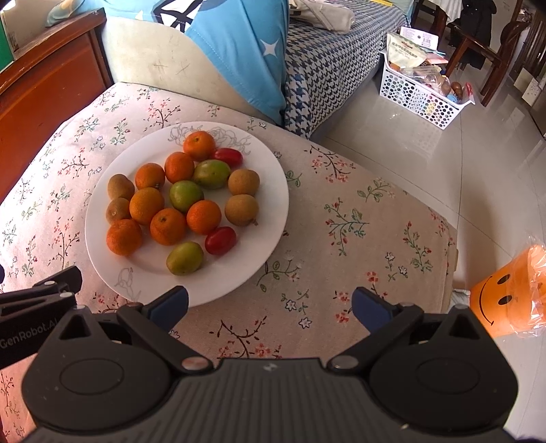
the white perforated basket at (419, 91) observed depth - 790 mm
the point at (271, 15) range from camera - 186 mm
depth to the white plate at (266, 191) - 230 mm
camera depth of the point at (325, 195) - 244 mm
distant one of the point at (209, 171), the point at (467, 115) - The point at (467, 115)
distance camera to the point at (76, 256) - 205 mm
